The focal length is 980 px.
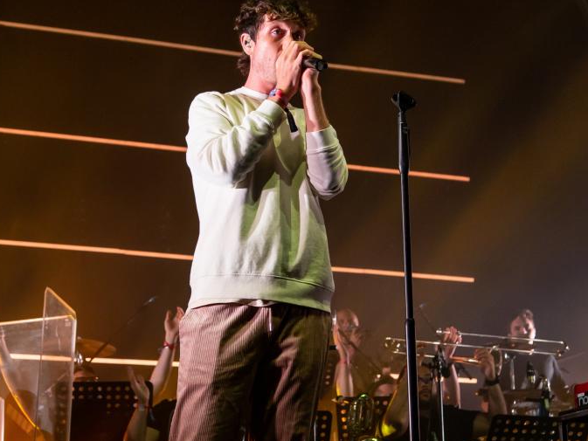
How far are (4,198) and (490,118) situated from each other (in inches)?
143

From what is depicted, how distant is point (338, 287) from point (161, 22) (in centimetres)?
233

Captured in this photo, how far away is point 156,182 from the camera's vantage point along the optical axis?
6.87 m

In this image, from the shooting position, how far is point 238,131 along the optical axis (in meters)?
2.15

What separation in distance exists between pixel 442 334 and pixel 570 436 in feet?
4.96

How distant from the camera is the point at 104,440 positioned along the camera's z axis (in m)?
5.51

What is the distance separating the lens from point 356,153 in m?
7.32

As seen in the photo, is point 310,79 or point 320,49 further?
point 320,49

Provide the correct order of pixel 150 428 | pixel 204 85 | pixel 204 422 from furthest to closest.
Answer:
pixel 204 85
pixel 150 428
pixel 204 422

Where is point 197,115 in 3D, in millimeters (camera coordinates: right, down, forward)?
(-233, -255, 2362)

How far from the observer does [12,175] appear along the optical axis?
6.60 meters

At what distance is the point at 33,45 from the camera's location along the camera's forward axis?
6701mm

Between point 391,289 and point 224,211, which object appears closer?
point 224,211

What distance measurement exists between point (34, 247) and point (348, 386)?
2289mm

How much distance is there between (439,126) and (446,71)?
0.44 metres

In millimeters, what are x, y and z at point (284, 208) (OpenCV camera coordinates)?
(-22, -28, 2244)

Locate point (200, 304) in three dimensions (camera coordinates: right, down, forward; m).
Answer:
(-0.21, 0.19, 2.16)

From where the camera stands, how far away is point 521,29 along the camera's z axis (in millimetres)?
7364

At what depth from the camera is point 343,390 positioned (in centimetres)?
643

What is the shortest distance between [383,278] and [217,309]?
17.3ft

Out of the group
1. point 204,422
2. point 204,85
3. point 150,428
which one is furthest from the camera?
point 204,85

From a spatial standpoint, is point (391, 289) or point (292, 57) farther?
point (391, 289)

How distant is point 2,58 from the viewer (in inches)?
261
